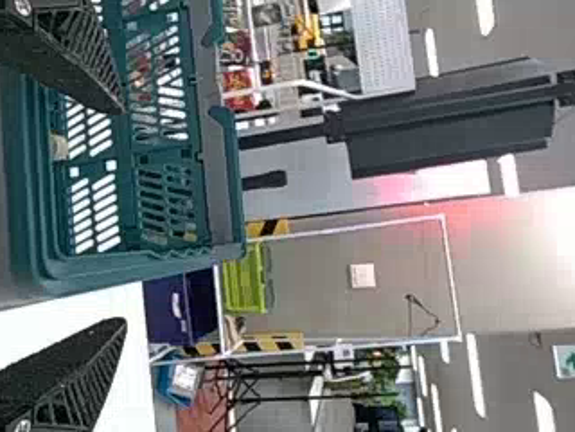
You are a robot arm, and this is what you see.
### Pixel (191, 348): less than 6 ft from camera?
No

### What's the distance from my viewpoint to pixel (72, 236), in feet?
1.6 ft from the camera.

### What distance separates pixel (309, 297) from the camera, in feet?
It's about 7.1 ft away.

